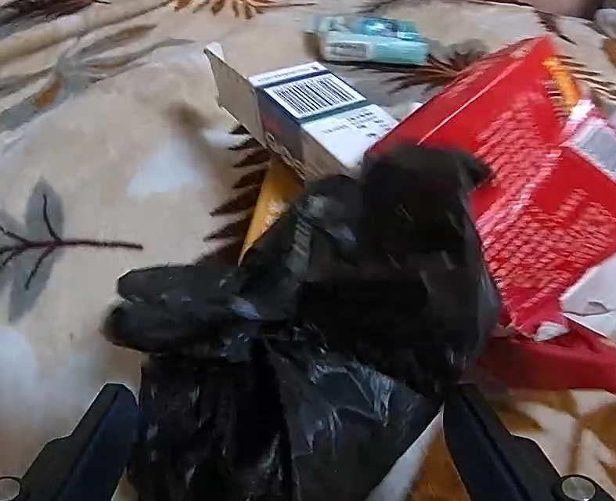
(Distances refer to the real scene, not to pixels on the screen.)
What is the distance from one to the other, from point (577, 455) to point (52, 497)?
0.161 metres

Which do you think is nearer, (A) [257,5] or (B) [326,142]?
(B) [326,142]

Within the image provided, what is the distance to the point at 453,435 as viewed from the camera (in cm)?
9.9

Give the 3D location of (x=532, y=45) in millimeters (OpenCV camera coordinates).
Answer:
(71, -64, 129)

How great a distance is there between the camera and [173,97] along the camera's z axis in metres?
0.237

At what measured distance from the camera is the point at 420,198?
9.5 cm

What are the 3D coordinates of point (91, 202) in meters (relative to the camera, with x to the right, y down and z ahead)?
(-0.089, -0.020, 0.185)

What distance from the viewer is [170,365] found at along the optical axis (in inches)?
4.42

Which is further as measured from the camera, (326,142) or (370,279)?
(326,142)

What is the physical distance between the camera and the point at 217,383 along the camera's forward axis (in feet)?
0.349

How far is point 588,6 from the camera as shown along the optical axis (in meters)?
0.557

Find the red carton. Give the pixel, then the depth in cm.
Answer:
(538, 180), 12.5 cm

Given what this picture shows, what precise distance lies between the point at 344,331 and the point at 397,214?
2.7 cm

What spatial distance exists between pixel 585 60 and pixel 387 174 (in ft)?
1.431

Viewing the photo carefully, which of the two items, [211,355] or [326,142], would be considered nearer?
[211,355]

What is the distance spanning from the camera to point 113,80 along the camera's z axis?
0.741 feet

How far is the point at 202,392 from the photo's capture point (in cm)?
10.7

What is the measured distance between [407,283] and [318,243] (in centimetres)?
2.1

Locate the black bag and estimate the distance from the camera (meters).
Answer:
[303,368], 0.100 meters
